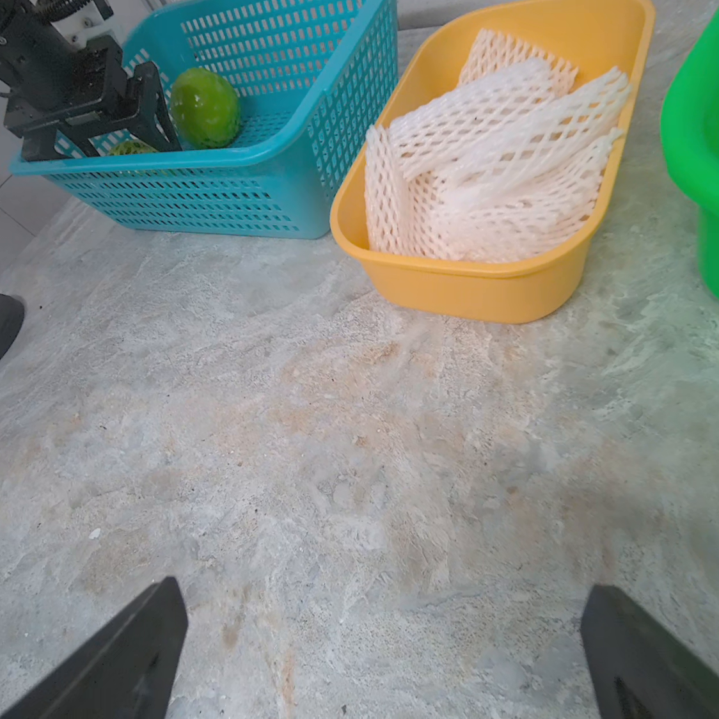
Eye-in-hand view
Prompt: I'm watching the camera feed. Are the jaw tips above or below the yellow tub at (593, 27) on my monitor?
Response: Below.

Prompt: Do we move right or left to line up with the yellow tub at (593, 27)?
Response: Right.

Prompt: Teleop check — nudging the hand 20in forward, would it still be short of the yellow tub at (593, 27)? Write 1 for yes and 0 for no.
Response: 0

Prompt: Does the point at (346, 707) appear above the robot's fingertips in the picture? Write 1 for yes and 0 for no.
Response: 0.

